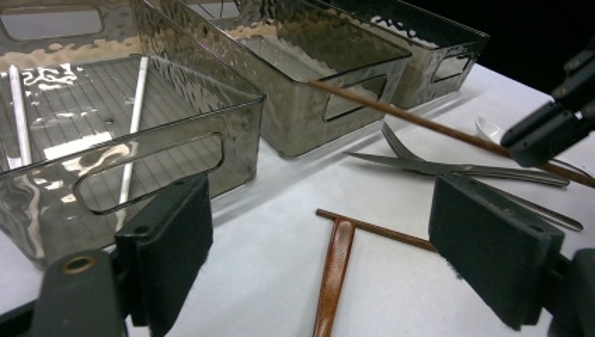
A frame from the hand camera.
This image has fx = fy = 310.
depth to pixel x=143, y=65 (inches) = 13.5
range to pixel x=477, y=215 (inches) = 3.0
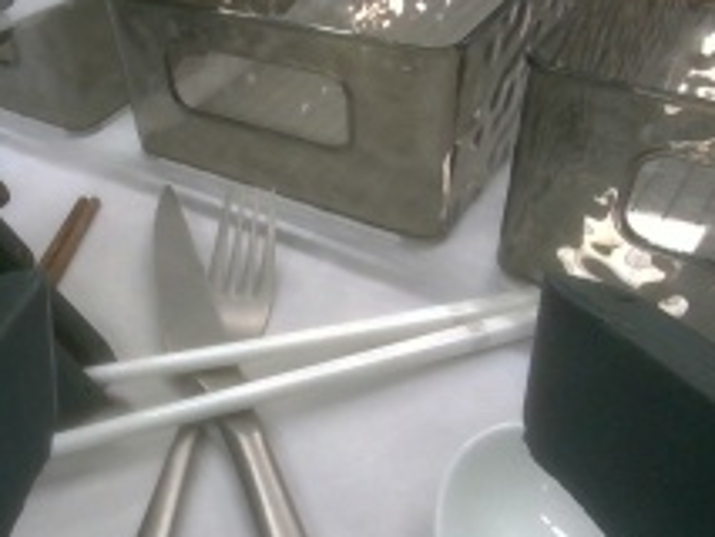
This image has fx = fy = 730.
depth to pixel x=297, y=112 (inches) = 10.9
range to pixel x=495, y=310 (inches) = 9.9
